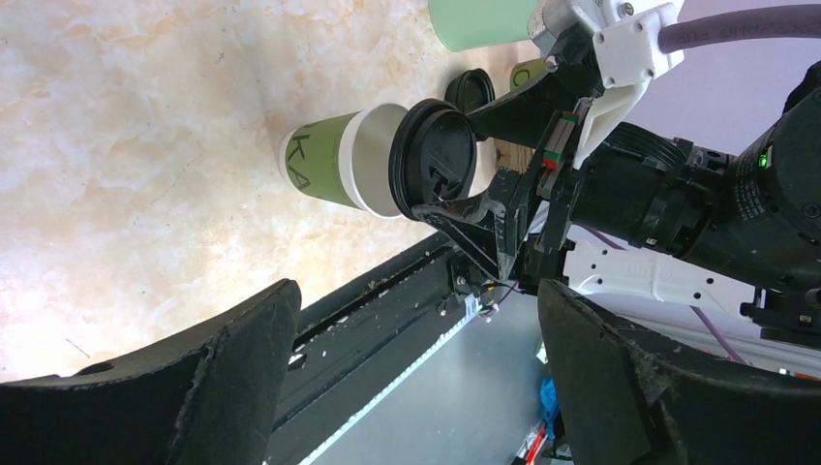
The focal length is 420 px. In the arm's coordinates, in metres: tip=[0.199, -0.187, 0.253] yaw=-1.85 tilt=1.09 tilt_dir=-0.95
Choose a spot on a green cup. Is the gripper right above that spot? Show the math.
Green cup: pixel (474, 23)
Where the gripper would land: (164, 235)
Offset right in the picture ≈ 0.319 m
Offset up in the picture ≈ 0.226 m
Picture right, in the arm's axes = (cos(yaw), sin(yaw)) = (cos(-1.85), sin(-1.85)) = (-0.276, -0.961)
Picture up, in the arm's axes = (-sin(yaw), cos(yaw)) = (0.961, -0.276)
Move = offset right × picture right + offset up × picture up = 0.319 × (-0.276, -0.961) + 0.226 × (0.961, -0.276) = (0.129, -0.369) m
New position = tip + move = (0.199, -0.187) + (0.129, -0.369) = (0.328, -0.556) m
Length of the move = √(0.129² + (-0.369)²) = 0.391 m
Lined up (within 0.02 m)? 0.391 ≥ 0.02, so no
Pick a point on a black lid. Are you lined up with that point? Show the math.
Black lid: pixel (435, 140)
Where the gripper would land: (164, 235)
Offset right in the picture ≈ 0.118 m
Offset up in the picture ≈ 0.067 m
Picture right, in the arm's axes = (cos(yaw), sin(yaw)) = (cos(-1.85), sin(-1.85)) = (-0.276, -0.961)
Picture up, in the arm's axes = (-sin(yaw), cos(yaw)) = (0.961, -0.276)
Move = offset right × picture right + offset up × picture up = 0.118 × (-0.276, -0.961) + 0.067 × (0.961, -0.276) = (0.032, -0.132) m
New position = tip + move = (0.199, -0.187) + (0.032, -0.132) = (0.231, -0.319) m
Length of the move = √(0.032² + (-0.132)²) = 0.136 m
Lined up (within 0.02 m)? 0.136 ≥ 0.02, so no
